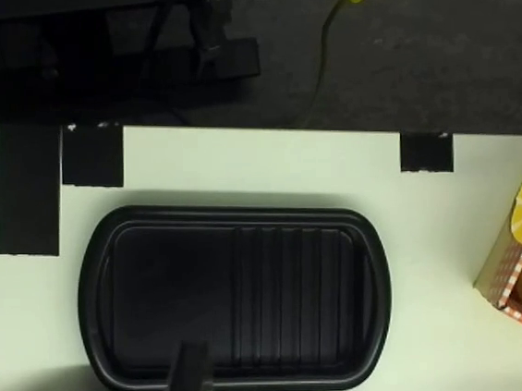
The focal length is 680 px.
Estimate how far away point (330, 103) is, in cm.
135.2
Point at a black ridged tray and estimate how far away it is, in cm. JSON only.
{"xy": [234, 297], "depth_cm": 57.1}
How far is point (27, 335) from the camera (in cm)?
55.7
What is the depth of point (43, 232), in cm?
55.6
